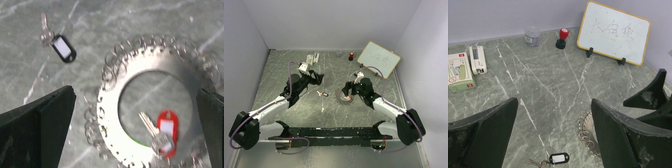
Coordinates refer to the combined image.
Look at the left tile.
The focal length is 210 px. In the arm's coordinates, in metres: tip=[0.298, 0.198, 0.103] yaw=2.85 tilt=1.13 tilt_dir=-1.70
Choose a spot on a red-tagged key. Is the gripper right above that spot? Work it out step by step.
Red-tagged key: pixel (166, 131)
Where the gripper would land: (167, 97)
Error right in the image ≈ -0.002 m
Error up in the image ≈ -0.036 m
Image right, in the arm's axes = (cos(yaw), sin(yaw)) = (cos(2.85), sin(2.85)) = (-0.958, 0.287)
Image up, in the arm's axes = (-sin(yaw), cos(yaw)) = (-0.287, -0.958)
Move = error right × image right + error up × image up = -0.002 × (-0.958, 0.287) + (-0.036) × (-0.287, -0.958) = (0.012, 0.034) m
New position = tip + move = (0.298, 0.198) + (0.012, 0.034) = (0.310, 0.232) m
Length of the move = √(0.012² + 0.034²) = 0.036 m
Lined up (within 0.02 m)? 0.036 ≥ 0.02, so no
